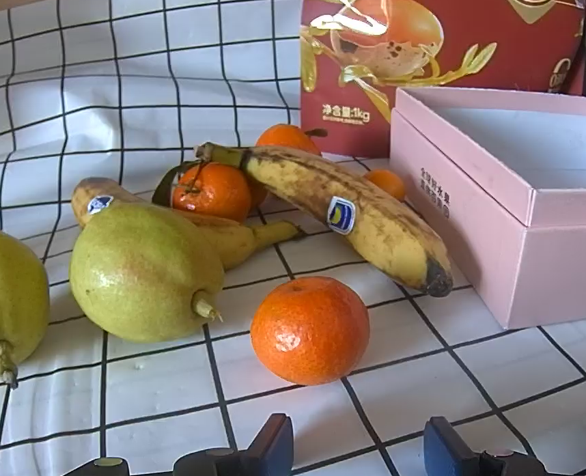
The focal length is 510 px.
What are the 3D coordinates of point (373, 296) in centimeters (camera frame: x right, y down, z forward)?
(3.8, 2.7, 23.9)

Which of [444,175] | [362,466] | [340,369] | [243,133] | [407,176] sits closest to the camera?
[362,466]

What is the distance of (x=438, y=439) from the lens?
0.117 metres

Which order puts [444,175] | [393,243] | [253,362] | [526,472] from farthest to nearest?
[444,175] > [393,243] > [253,362] > [526,472]

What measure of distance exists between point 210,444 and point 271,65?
0.365 metres

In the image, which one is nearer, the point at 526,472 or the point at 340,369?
the point at 526,472

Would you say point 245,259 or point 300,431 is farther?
point 245,259

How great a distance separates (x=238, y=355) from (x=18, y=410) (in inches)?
3.89

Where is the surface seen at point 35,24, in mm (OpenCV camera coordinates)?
(-230, -194, 385)

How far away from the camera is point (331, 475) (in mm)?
151

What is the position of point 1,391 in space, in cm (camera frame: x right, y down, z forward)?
(-13.1, 6.2, 19.3)

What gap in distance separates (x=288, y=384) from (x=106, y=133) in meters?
0.262

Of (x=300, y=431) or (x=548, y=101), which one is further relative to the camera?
(x=548, y=101)

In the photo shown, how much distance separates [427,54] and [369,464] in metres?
0.311

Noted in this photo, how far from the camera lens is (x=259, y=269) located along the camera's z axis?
10.55 inches

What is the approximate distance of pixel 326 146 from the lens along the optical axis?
16.84 inches

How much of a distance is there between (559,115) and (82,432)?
388 mm

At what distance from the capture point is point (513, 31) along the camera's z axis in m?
0.355

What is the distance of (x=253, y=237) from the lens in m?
0.267

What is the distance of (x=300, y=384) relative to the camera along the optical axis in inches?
7.00

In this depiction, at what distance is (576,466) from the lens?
0.141m

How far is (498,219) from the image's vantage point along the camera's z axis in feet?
0.679

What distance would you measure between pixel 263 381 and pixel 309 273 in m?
0.080
